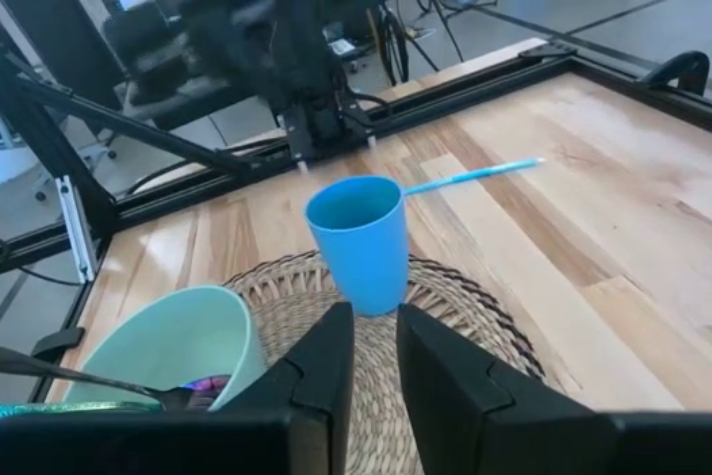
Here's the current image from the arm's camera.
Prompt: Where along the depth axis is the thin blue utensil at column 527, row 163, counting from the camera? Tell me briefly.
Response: The camera is separated from the thin blue utensil at column 527, row 163 by 50.9 cm.

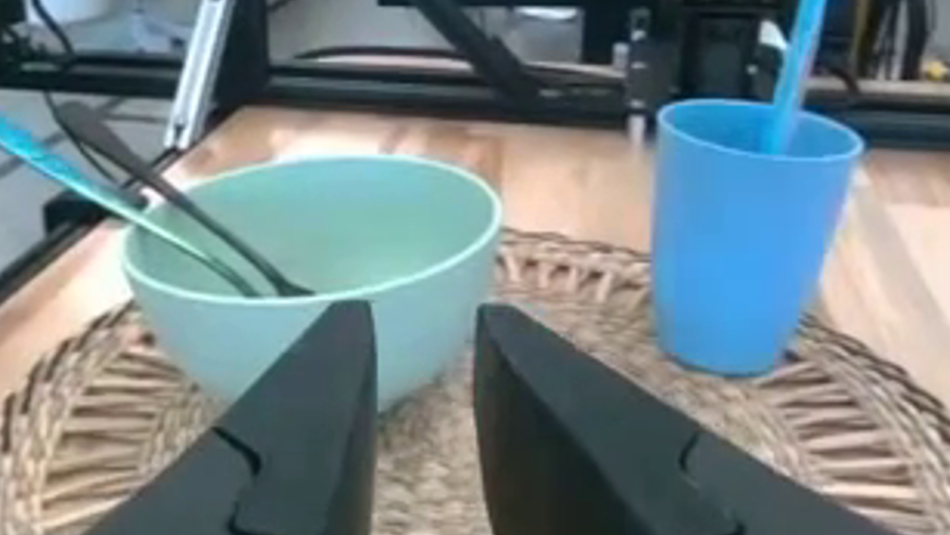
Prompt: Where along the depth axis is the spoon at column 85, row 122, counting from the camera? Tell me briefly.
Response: The camera is separated from the spoon at column 85, row 122 by 46.5 cm.

